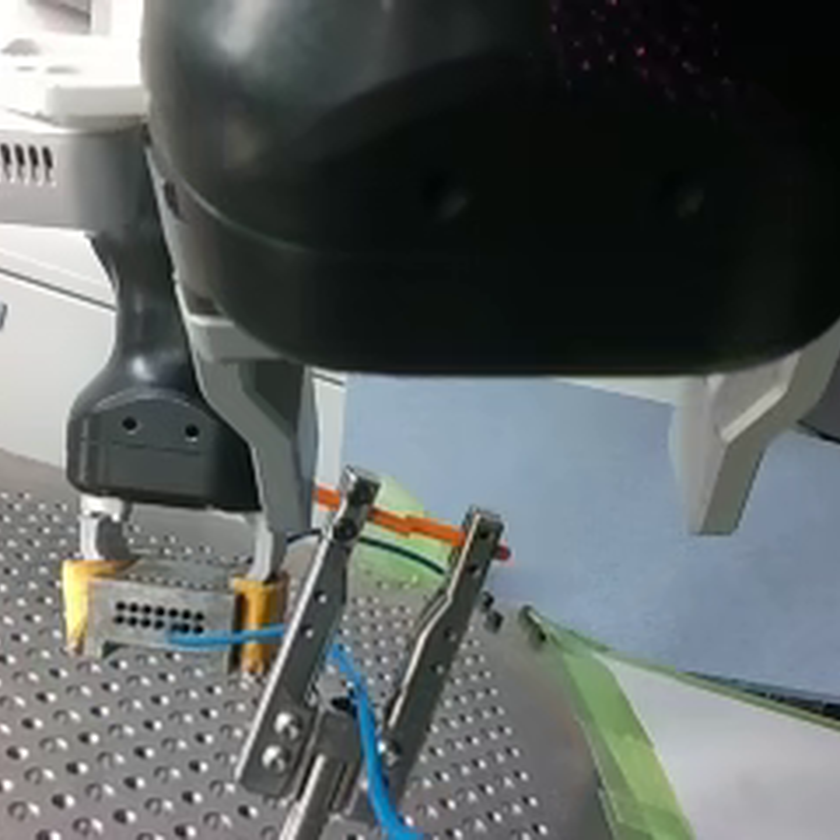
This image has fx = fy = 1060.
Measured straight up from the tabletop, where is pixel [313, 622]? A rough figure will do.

0.14 metres.

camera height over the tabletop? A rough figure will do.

0.21 metres.

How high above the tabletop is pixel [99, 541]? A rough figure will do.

0.09 metres.

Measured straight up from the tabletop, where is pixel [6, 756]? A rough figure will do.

0.00 metres.

